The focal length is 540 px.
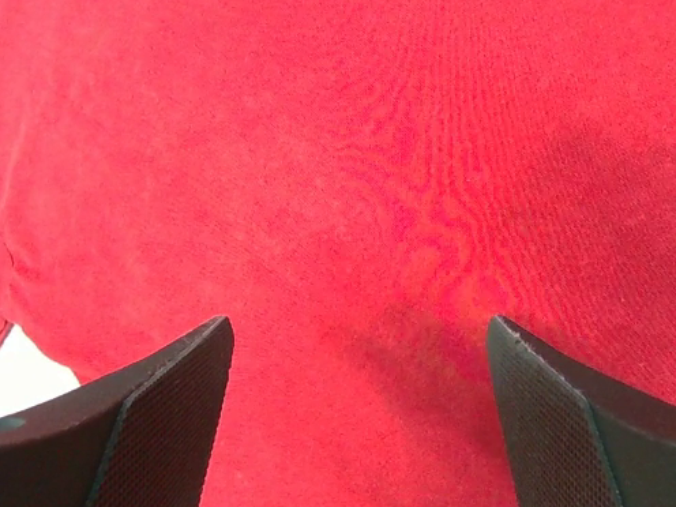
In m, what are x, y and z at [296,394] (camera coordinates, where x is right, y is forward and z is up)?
(-0.016, 0.207, -0.054)

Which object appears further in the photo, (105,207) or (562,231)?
(105,207)

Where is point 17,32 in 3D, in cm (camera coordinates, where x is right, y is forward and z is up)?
(-17.1, 29.2, 11.8)

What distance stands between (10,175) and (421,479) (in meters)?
0.271

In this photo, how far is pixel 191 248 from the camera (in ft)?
0.761

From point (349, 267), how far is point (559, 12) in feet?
0.339

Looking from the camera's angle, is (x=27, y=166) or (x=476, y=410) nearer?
(x=476, y=410)

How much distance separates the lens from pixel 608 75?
0.145m

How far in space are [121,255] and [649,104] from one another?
0.223 m

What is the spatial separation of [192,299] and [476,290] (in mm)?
125

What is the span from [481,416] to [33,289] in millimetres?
246

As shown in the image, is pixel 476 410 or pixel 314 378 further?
pixel 314 378

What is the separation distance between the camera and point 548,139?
0.154m

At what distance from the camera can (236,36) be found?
0.213 metres

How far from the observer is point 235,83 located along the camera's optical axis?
0.215 meters

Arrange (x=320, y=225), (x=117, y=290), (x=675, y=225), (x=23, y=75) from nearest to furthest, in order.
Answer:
(x=675, y=225), (x=320, y=225), (x=117, y=290), (x=23, y=75)

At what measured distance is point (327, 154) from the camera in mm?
194

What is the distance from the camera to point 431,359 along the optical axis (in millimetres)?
176

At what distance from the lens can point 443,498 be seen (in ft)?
0.579

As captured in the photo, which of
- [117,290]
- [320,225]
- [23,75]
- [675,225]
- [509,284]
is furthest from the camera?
[23,75]

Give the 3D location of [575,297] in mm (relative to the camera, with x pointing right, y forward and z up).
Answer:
(69, 152, -13)

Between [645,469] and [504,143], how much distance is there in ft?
0.376

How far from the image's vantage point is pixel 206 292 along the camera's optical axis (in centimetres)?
22.9
